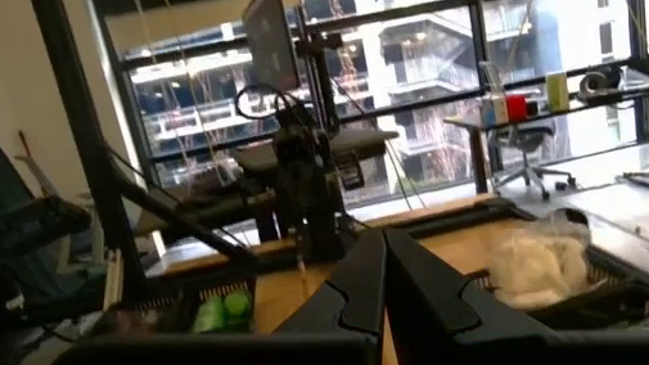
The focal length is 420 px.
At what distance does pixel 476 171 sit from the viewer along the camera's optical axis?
2.814 m

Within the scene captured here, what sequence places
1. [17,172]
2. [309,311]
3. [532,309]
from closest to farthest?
[309,311] < [532,309] < [17,172]

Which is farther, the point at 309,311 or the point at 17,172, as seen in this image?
the point at 17,172

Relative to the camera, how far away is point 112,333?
575 mm

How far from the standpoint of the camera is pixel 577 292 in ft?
1.383

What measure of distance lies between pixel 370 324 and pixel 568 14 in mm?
4367

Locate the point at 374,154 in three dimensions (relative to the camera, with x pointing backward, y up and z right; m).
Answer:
(-1.264, 0.085, 0.155)

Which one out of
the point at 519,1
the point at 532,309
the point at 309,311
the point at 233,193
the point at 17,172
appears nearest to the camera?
the point at 309,311

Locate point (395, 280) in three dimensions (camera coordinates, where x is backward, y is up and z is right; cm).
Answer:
(-8.5, -2.0, 1.5)

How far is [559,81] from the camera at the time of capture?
7.655 ft

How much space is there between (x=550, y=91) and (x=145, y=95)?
3224mm

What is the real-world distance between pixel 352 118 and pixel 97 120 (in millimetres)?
3061

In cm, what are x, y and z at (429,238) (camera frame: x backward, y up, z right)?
(-78.5, -10.6, 20.2)

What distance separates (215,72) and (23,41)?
1.367 meters

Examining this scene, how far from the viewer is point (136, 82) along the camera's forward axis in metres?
3.716

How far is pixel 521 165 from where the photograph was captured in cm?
353.8

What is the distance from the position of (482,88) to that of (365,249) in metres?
3.888

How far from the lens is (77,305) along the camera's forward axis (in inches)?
31.85

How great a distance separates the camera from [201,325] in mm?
558

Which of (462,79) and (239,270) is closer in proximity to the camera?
(239,270)

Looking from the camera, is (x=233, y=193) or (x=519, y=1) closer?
(x=233, y=193)

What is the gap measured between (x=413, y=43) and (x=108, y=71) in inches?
102.12

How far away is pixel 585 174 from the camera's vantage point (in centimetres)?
337.1
